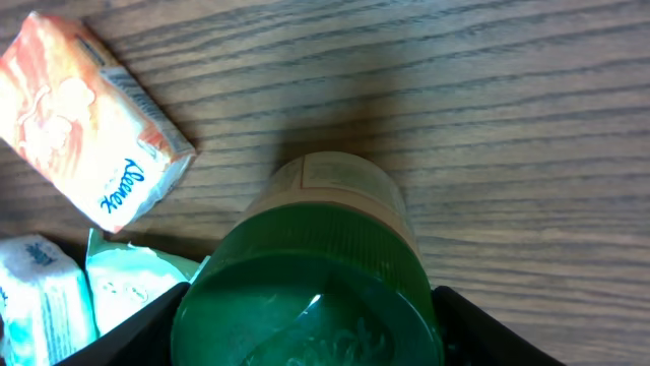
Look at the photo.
Q1. What's the range from the camera to the orange packet seen at (91, 121)? (Unit: metres)
A1. 0.122 m

Q2. What's the range from the camera to the spot at (269, 273)? (Unit: metres)
A2. 0.065 m

Q3. What's the range from the camera to the spot at (210, 137)? (Unit: metres)
A3. 0.150 m

Q4. What's the range from the camera to the spot at (606, 70)? (Unit: metres)
A4. 0.124 m

Q5. What's the range from the camera to the spot at (194, 62)? (Unit: metres)
A5. 0.140 m

Q6. What's the range from the camera to the spot at (514, 230)? (Unit: metres)
A6. 0.148 m

Q7. the depth at the spot at (214, 193)? (Unit: metres)
A7. 0.159 m

Q8. What's the distance to the spot at (262, 20) from the camera position? (Unit: metres)
A8. 0.132 m

